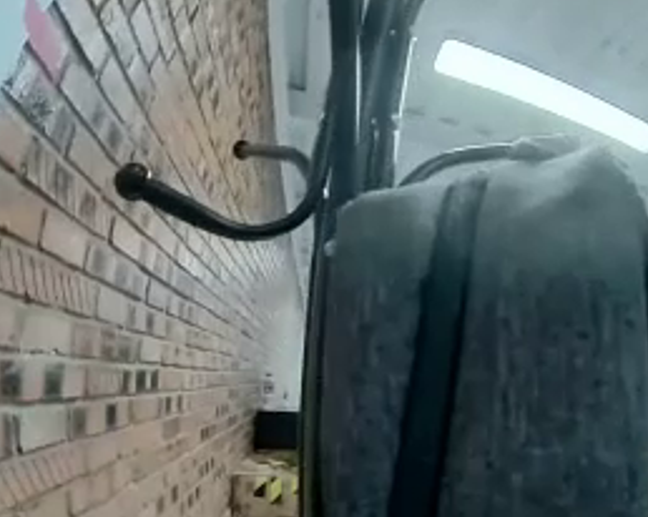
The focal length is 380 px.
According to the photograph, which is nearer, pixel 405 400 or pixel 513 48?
pixel 405 400

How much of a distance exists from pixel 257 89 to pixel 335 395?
1602 millimetres

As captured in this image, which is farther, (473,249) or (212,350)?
(212,350)

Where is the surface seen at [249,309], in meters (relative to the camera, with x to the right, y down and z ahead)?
(-0.375, 0.249, 1.998)

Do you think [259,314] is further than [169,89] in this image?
Yes

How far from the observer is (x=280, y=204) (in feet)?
8.74

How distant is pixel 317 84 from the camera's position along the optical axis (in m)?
2.36

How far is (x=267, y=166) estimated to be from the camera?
2016mm

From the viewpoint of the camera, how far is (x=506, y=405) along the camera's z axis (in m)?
0.06

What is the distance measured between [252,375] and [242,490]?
670mm

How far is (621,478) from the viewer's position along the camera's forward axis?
0.149ft

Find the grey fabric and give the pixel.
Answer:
(493, 442)

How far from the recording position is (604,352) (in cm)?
5.5

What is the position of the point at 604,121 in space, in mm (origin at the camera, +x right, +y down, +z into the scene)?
(1176, -699, 1403)

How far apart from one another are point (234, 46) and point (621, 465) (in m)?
1.31

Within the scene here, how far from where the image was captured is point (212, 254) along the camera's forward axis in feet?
4.25

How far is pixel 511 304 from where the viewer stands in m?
0.07

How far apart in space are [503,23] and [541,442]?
2.08 m
